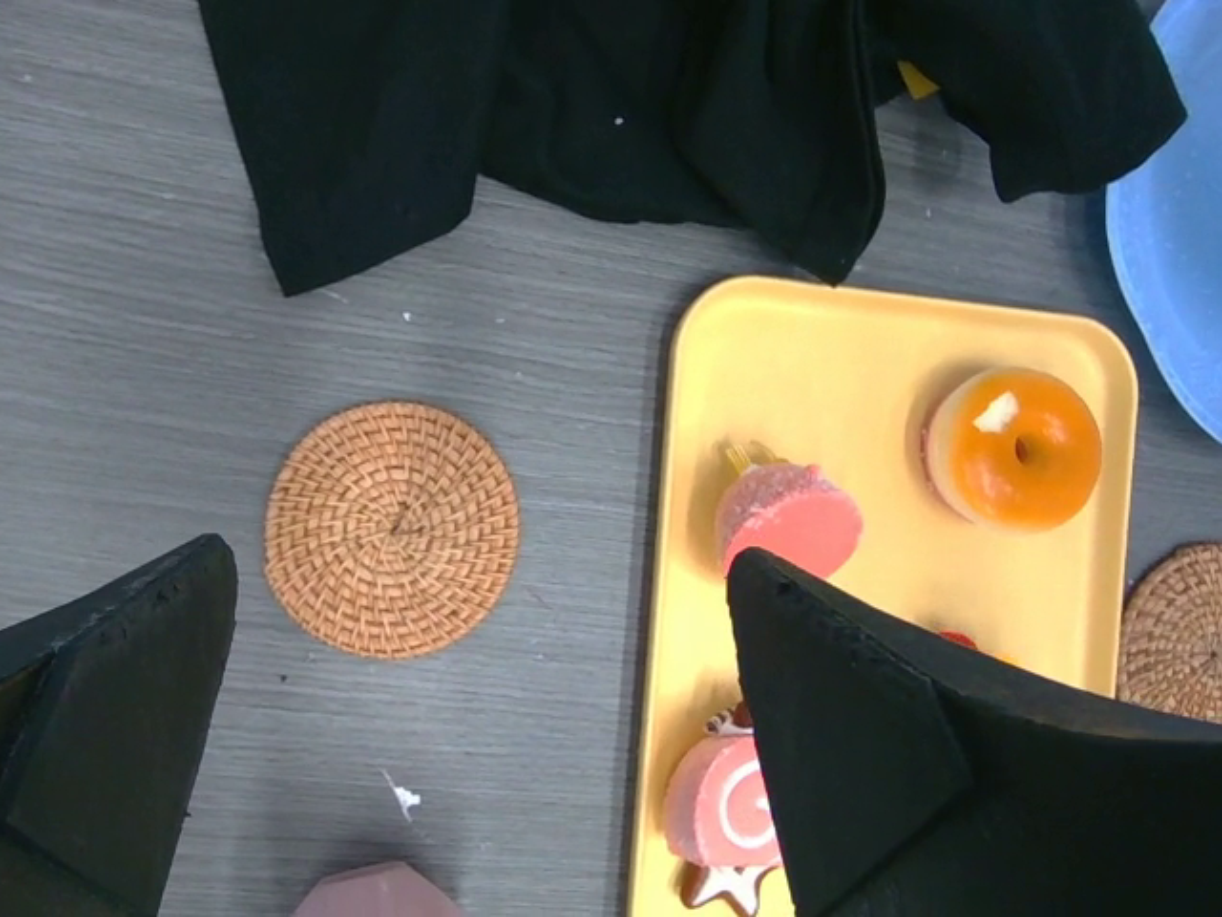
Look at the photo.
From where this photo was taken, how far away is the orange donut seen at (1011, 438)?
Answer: ~330 mm
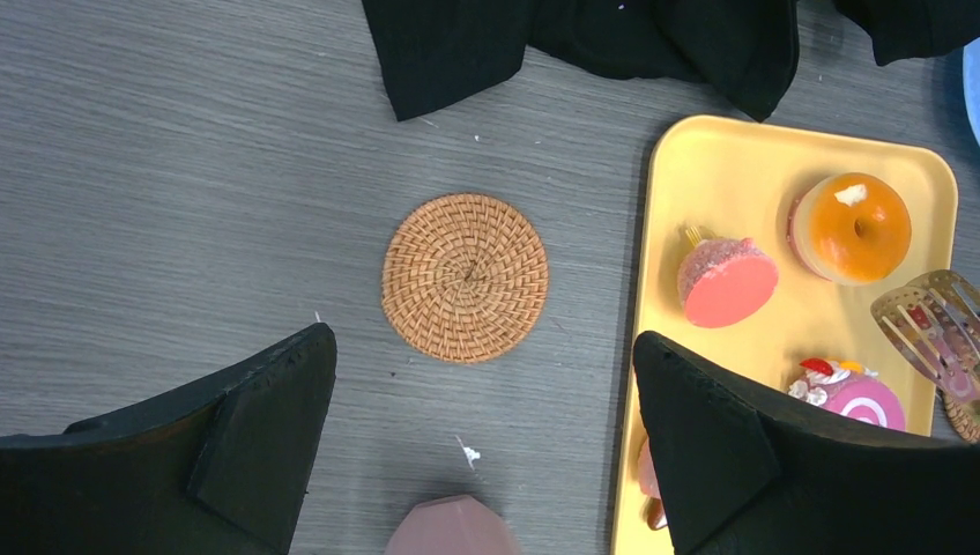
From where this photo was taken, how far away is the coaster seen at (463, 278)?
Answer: ~289 mm
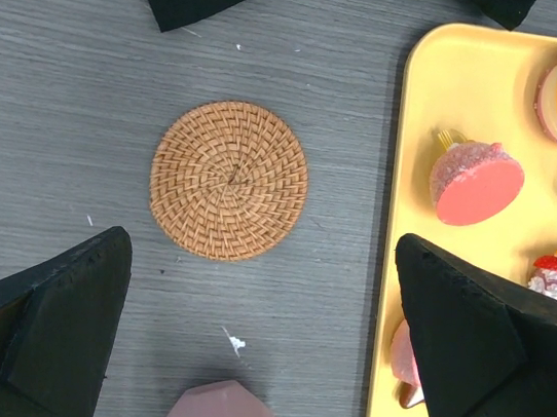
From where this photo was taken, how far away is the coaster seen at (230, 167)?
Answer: ~271 mm
